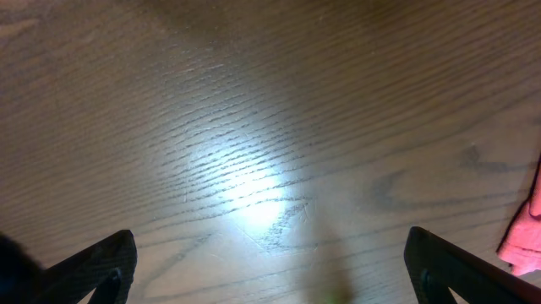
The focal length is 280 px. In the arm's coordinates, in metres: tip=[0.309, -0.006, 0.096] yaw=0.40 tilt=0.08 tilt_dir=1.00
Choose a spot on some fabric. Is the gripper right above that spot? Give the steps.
Fabric: pixel (519, 252)
Where the gripper would land: (258, 143)
Offset right in the image ≈ 0.231 m
Offset up in the image ≈ -0.105 m
Image right, in the arm's axes = (cos(yaw), sin(yaw)) = (cos(0.40), sin(0.40)) = (0.921, 0.389)
Image up, in the arm's axes = (-sin(yaw), cos(yaw)) = (-0.389, 0.921)
Move = offset right × image right + offset up × image up = 0.231 × (0.921, 0.389) + (-0.105) × (-0.389, 0.921) = (0.254, -0.007) m
New position = tip + move = (0.309, -0.006) + (0.254, -0.007) = (0.563, -0.013) m
Length of the move = √(0.254² + (-0.007)²) = 0.254 m
Lined up (within 0.02 m)? 0.254 ≥ 0.02, so no
